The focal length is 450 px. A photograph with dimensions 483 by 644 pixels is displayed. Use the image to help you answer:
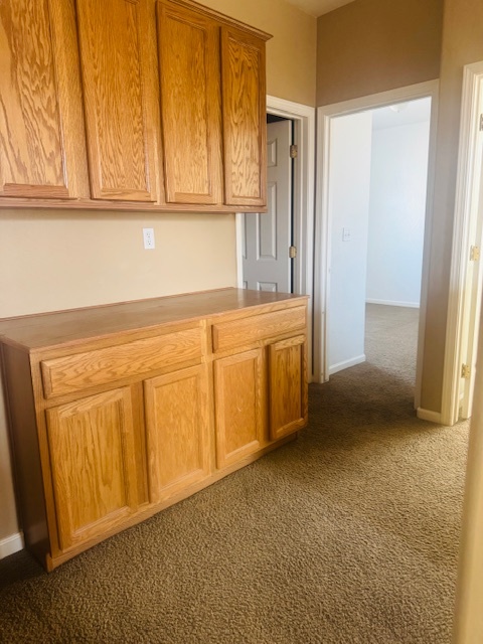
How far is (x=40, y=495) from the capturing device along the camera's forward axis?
1702 mm

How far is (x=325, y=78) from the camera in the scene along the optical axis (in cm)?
333

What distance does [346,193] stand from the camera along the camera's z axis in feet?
12.4

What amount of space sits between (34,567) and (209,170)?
6.49 feet

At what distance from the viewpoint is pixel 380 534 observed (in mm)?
1931

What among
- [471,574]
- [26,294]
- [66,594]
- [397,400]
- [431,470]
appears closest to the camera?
[471,574]

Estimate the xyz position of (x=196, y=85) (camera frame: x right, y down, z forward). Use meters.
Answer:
(-0.22, -1.18, 2.23)

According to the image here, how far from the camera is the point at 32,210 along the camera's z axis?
1940 mm

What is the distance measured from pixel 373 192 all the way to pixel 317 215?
14.1 feet

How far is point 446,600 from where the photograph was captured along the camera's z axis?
5.22ft

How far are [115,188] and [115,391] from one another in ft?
2.87

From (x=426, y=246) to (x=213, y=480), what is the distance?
77.2 inches

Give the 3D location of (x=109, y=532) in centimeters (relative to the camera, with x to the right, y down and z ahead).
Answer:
(-55, 88, 188)

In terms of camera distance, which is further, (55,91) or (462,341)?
(462,341)

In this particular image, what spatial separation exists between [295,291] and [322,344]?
50 centimetres

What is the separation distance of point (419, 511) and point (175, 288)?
1703 millimetres

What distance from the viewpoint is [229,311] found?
220 cm

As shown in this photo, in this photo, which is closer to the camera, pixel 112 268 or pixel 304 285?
pixel 112 268

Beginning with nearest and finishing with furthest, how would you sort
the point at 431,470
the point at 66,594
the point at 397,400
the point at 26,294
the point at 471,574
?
1. the point at 471,574
2. the point at 66,594
3. the point at 26,294
4. the point at 431,470
5. the point at 397,400

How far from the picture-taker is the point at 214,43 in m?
2.28

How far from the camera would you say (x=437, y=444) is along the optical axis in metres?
2.71

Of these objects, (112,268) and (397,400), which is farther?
(397,400)

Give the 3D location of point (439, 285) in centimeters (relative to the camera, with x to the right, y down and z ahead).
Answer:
(124, -23, 282)
